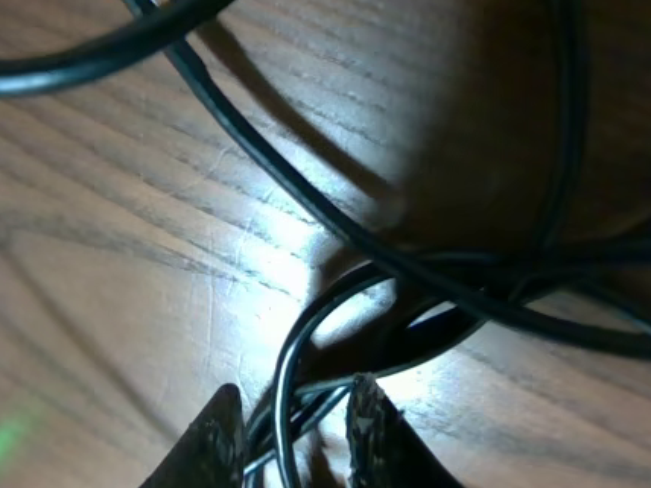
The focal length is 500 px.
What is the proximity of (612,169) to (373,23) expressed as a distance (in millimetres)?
49

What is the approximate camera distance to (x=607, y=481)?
0.381ft

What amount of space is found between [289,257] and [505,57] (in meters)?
0.059

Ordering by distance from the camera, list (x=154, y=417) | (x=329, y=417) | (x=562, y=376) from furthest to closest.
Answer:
(x=154, y=417), (x=329, y=417), (x=562, y=376)

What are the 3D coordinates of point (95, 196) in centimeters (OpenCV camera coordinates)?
(-6.0, -1.2, 12.3)

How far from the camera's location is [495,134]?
3.65 inches

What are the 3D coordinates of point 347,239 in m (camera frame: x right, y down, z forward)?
(0.004, -0.001, 0.103)

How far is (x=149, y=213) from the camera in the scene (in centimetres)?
12.0

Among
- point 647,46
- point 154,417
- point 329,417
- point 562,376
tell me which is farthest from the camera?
point 154,417

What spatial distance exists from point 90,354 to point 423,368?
0.333ft

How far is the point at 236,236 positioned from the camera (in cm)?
11.6

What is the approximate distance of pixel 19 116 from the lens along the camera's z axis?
0.119 m

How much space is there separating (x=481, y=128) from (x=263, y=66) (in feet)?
0.143

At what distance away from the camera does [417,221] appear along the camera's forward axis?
0.338 ft

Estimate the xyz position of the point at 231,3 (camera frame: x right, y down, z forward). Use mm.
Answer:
(-18, -47, 95)

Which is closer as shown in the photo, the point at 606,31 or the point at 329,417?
the point at 606,31

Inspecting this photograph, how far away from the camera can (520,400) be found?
0.373 ft

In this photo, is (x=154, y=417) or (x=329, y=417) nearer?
(x=329, y=417)

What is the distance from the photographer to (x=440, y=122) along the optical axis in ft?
0.309

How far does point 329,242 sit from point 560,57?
5.5 centimetres

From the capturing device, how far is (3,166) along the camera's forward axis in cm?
12.7

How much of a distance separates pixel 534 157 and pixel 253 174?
0.184ft

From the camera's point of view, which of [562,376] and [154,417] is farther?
[154,417]
